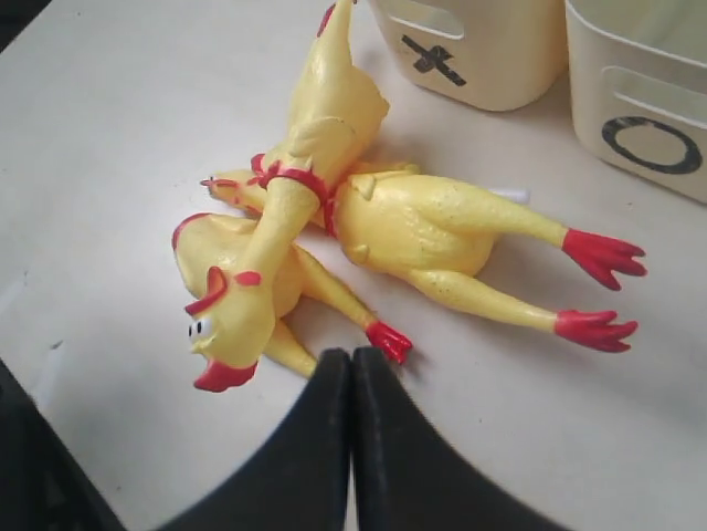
- In a horizontally flipped, selfie-style version of this photo, is the red feet located at 600,254 on the left or right?
[A] left
[B] right
- [A]
- If you nudge a selection box from the red feet located at 600,254 to the chicken located at 403,224 on this image using arrow keys, do you press right or left?
[A] right
[B] left
- [B]
